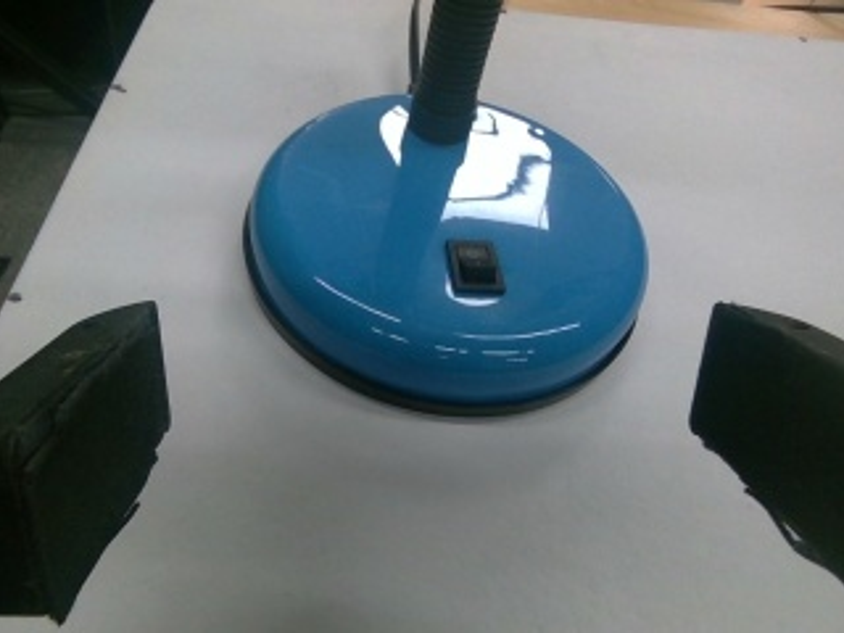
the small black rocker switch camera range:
17.3 centimeters
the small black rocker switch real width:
1.5 centimeters
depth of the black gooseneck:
19.3 centimeters
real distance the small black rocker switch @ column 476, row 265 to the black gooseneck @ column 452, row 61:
7.4 centimeters
